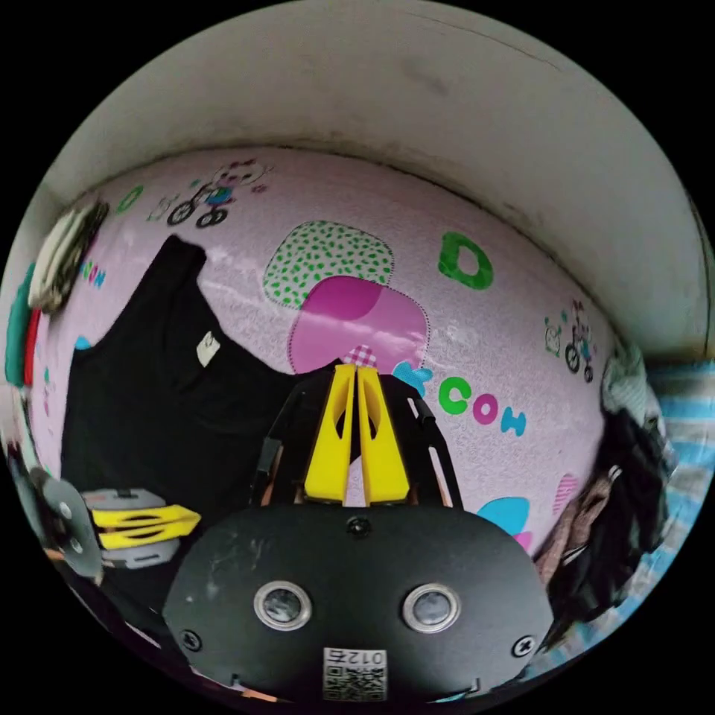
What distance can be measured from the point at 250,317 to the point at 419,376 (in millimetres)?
194

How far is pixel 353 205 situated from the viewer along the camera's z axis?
0.798 ft

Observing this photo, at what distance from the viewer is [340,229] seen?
9.24 inches

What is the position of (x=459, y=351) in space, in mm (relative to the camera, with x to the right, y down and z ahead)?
(119, -14, 231)

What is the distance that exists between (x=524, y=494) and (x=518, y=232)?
46.2 cm

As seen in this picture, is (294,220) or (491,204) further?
(491,204)

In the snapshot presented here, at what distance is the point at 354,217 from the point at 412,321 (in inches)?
6.34

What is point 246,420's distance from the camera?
0.187 metres

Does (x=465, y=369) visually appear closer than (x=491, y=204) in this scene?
Yes

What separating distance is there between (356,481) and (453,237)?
13.50 inches

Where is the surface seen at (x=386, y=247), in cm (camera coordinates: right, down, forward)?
(3.4, -14.4, 23.8)

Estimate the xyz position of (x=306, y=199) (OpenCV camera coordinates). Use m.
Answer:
(-0.074, -0.230, 0.237)

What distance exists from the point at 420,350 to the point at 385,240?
0.148 m

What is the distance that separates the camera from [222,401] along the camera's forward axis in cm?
18.9

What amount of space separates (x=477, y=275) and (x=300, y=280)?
0.237 metres

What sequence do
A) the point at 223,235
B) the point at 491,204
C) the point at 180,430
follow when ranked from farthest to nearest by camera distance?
1. the point at 491,204
2. the point at 223,235
3. the point at 180,430

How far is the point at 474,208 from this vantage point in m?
0.277

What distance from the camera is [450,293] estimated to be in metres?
0.240

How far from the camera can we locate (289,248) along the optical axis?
223mm

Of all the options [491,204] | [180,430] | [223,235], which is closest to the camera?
[180,430]

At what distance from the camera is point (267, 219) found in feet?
0.741

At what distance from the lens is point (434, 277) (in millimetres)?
241

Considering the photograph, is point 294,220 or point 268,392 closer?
point 268,392
